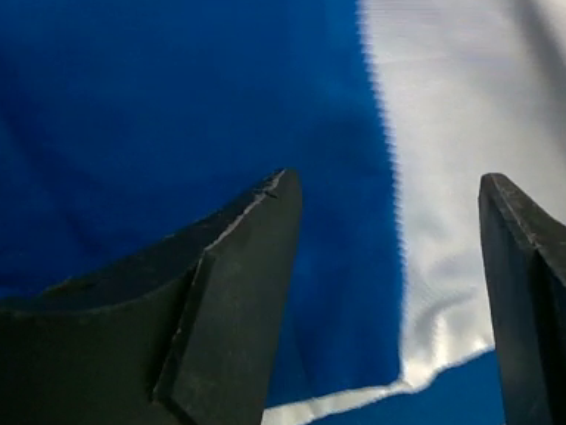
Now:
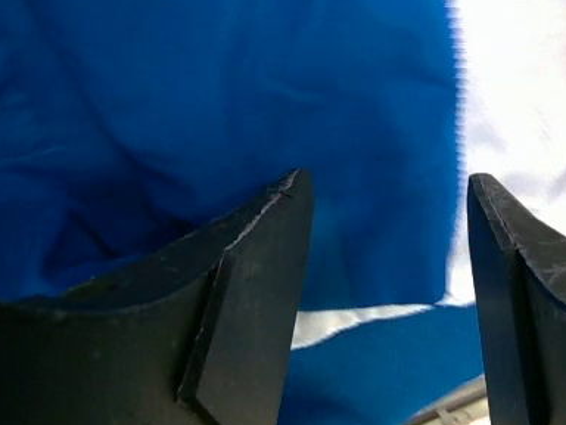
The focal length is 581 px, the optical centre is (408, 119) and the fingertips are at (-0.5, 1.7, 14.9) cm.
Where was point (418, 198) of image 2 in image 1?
[367, 283]
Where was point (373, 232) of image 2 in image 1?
[323, 321]
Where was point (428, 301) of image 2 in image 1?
[384, 383]
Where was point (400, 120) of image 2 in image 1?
[342, 212]
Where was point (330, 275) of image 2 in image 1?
[286, 370]
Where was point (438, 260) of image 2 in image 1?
[391, 342]
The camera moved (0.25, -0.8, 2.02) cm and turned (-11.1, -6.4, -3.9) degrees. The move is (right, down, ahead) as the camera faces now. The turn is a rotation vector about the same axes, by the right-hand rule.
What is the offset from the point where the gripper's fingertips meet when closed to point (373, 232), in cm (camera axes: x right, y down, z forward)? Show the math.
Match in image 1: (323, 321)
Lens distortion: small
With the camera's turn undone = (323, 321) rotated by (11.1, 6.4, 3.9) degrees = (382, 196)
Shift in y = 196 - 232 = -36 px
Pixels from centre = 196 - 119 = 77 px
Depth = (focal length · move down - pixels from centre · move ahead) / shift = (581 · (-0.8) - 77 · 2.02) / (-36) = (-464.8 - 155.54) / (-36) = -620.34 / (-36) = 17.2 cm
Right of the camera = (x - centre x) · depth / focal length = (373 - 408) · 17.2 / 581 = -1.0 cm
Down from the camera = (y - centre y) · depth / focal length = (232 - 119) · 17.2 / 581 = 3.3 cm
From the fingertips = (right, down, depth) - fingertips = (-1.0, 3.3, 17.2) - (-0.5, 1.7, 14.9) = (-0.5, 1.6, 2.3) cm
Is that point where the fingertips would close? no
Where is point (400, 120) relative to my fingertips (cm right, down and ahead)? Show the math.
Match in image 1: (342, 212)
Lens distortion: small
With the camera's turn undone = (342, 212) rotated by (11.1, 6.4, 3.9) degrees = (405, 96)
Shift in y = 96 - 120 = -24 px
Pixels from centre = 96 - 119 = -23 px
Depth = (focal length · move down - pixels from centre · move ahead) / shift = (581 · (-0.8) - (-23) · 2.02) / (-24) = (-464.8 - (-46.46)) / (-24) = -418.34 / (-24) = 17.4 cm
Right of the camera = (x - centre x) · depth / focal length = (400 - 408) · 17.4 / 581 = -0.2 cm
Down from the camera = (y - centre y) · depth / focal length = (120 - 119) · 17.4 / 581 = 0.0 cm
From the fingertips = (right, down, depth) - fingertips = (-0.2, 0.0, 17.4) - (-0.5, 1.7, 14.9) = (0.3, -1.7, 2.5) cm
Is that point where the fingertips would close? no
